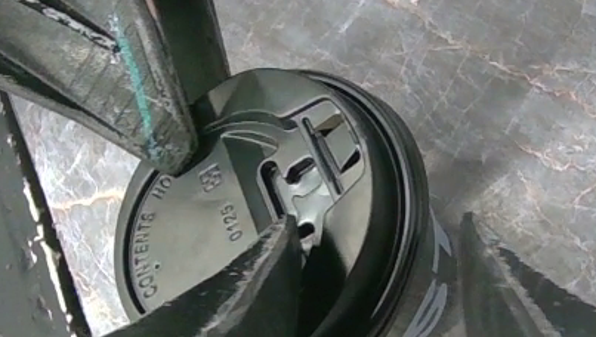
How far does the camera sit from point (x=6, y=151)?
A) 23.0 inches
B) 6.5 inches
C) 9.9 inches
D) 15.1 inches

D)

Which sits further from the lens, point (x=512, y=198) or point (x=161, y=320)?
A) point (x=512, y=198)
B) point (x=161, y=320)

A)

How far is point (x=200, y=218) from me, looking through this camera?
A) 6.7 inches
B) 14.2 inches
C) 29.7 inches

A)

